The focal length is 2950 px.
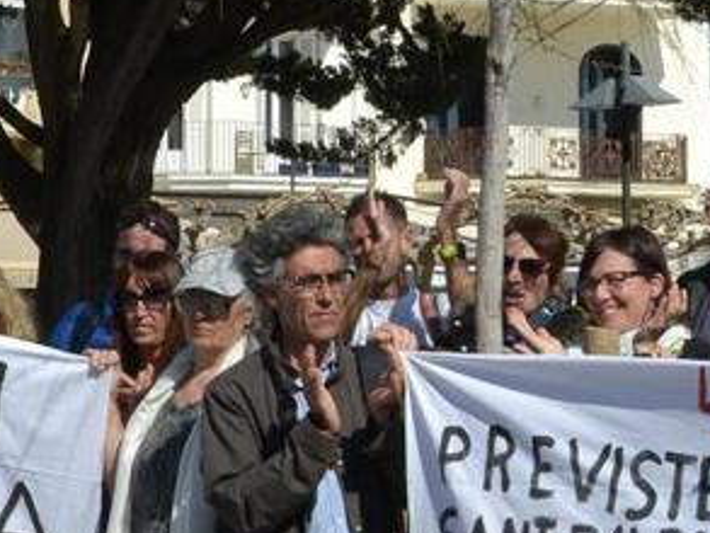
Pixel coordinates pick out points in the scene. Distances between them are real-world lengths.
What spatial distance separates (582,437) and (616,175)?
50483 mm

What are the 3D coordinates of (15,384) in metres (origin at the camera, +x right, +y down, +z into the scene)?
(-0.83, 0.29, 7.19)

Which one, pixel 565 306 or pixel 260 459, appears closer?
pixel 260 459

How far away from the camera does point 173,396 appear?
6.92 m

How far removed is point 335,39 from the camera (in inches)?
792

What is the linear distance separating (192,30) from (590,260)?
10588 millimetres

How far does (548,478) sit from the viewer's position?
21.3ft

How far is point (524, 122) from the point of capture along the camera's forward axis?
57068 millimetres

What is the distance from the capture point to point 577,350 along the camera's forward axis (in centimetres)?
795

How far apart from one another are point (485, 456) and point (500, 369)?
196 mm

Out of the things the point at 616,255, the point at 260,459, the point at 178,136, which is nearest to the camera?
the point at 260,459

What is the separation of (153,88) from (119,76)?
2.91ft

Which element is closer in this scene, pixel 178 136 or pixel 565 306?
pixel 565 306

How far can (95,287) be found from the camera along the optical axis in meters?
17.2

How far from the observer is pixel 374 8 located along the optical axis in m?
19.2

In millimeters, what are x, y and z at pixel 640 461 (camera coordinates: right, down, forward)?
(617, 421, 6382)

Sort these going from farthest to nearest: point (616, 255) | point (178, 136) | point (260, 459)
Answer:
point (178, 136), point (616, 255), point (260, 459)

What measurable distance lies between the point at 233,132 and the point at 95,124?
1429 inches

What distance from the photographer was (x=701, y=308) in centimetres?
793

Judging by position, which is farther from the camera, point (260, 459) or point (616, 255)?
point (616, 255)

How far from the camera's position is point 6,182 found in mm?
17990

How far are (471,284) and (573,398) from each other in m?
3.76

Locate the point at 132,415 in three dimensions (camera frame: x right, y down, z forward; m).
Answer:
(-0.54, 0.36, 7.13)
